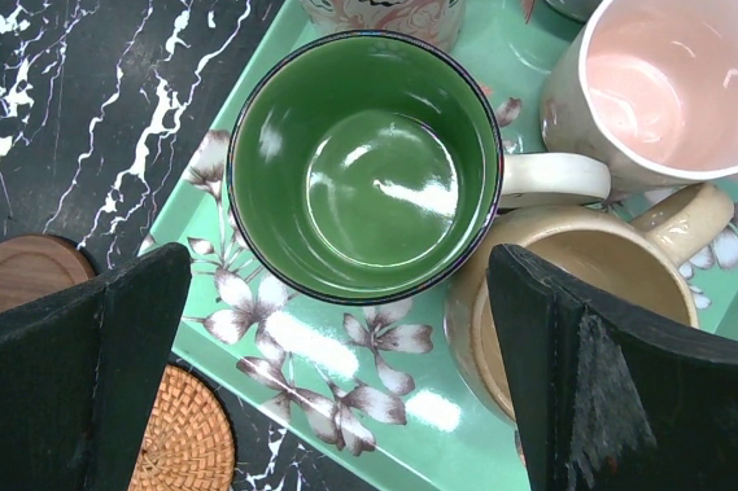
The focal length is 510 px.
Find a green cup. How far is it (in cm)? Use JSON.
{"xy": [371, 176], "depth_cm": 28.3}
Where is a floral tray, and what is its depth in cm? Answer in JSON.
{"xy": [366, 384], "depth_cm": 28.6}
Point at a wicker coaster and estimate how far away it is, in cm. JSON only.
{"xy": [187, 455], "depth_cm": 29.3}
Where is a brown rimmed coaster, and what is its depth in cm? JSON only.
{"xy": [31, 267], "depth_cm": 31.3}
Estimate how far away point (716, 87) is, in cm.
24.1
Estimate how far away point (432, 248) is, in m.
0.275
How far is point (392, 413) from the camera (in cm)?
28.3
